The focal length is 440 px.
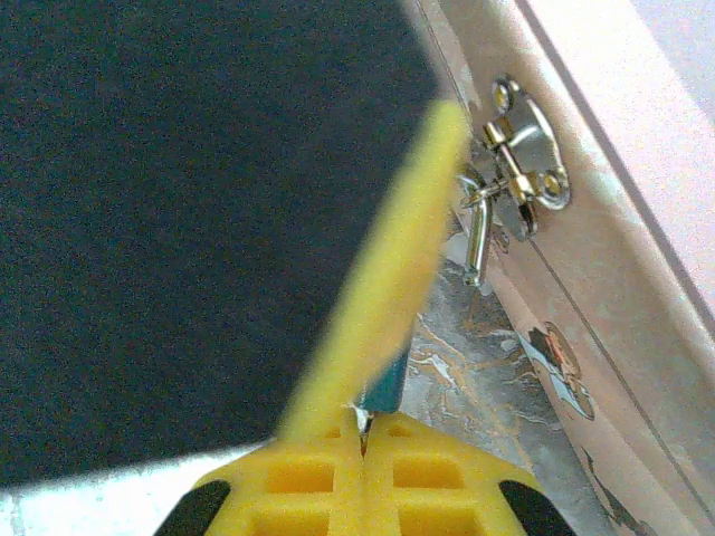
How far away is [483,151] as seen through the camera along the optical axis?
6.8cm

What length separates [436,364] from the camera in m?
0.136

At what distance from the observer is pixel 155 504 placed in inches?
5.36

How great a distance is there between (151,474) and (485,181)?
0.444 ft

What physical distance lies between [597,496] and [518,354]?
4.6 cm

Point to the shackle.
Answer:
(477, 228)

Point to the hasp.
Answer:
(525,162)

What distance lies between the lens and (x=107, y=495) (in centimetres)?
13.8

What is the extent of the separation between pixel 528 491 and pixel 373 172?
0.050 m

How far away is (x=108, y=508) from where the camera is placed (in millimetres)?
137

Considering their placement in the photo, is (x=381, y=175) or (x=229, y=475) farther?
(x=229, y=475)

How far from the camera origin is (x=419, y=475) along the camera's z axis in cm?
6.8

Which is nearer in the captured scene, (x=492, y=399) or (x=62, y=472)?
(x=62, y=472)

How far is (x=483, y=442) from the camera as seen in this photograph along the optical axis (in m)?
0.131

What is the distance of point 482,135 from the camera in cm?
6.6

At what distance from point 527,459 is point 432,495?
8.4 cm

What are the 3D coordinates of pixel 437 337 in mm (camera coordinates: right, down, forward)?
(25, 22, 137)

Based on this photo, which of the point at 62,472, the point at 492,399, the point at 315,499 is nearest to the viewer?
the point at 62,472

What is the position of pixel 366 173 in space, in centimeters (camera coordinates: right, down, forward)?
(0.1, -0.8, 3.8)
